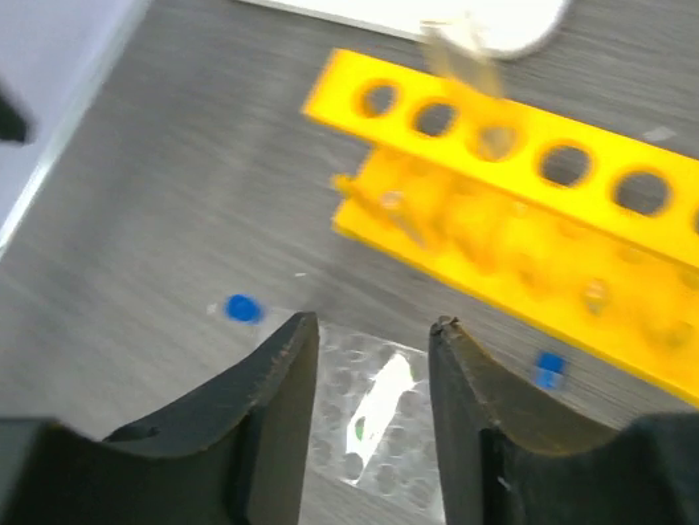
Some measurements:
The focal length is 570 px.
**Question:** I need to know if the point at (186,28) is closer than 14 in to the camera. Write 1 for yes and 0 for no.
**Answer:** 0

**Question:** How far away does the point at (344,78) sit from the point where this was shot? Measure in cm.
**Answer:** 28.4 cm

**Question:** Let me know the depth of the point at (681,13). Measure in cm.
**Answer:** 31.3 cm

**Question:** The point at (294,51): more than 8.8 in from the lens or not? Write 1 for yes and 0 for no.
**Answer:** 1

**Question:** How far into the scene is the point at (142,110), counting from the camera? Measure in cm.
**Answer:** 47.3 cm

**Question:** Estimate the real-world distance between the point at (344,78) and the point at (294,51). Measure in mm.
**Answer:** 158 mm

